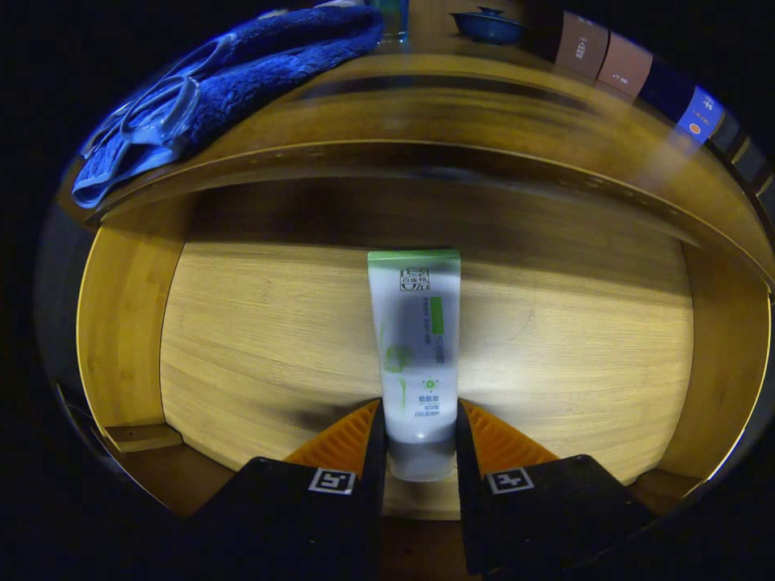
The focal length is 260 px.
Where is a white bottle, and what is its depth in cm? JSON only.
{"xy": [412, 275], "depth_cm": 12.3}
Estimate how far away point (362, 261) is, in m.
0.158
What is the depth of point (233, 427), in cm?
13.4
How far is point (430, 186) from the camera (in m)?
0.165
